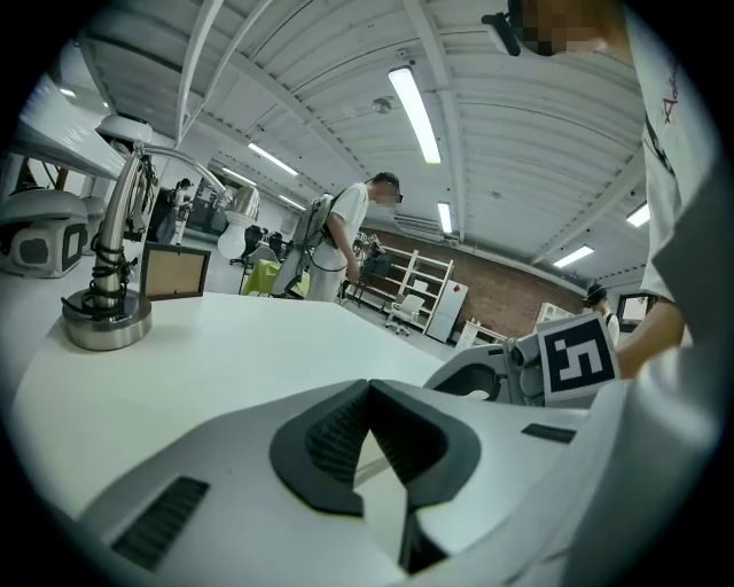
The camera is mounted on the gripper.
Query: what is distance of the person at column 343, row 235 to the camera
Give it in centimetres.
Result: 101.4 cm.
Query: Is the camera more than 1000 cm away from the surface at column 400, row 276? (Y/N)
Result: N
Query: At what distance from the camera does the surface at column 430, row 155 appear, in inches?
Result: Somewhere near 64.7 in.
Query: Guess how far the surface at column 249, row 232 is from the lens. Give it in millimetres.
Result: It's roughly 3878 mm from the lens.
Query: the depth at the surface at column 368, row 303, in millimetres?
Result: The camera is 4806 mm from the surface at column 368, row 303.
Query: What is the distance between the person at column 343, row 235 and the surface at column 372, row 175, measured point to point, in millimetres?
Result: That's roughly 3022 mm.
